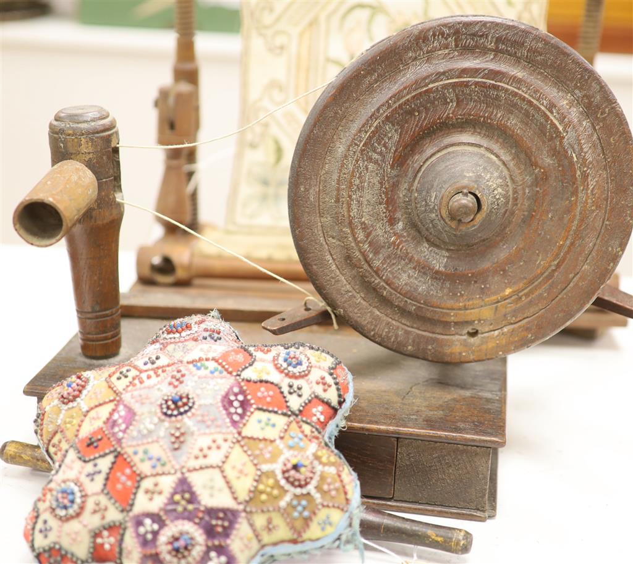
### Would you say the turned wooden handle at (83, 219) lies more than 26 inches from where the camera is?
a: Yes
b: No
a

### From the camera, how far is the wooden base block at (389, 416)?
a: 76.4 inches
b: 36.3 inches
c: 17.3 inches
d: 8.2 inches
b

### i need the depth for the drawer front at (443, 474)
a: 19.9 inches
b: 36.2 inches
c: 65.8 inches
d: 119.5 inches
b

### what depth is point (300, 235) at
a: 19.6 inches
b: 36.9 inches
b

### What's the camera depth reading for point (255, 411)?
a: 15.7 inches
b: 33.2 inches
b

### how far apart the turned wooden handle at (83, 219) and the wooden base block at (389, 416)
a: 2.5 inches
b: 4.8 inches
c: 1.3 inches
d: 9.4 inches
d

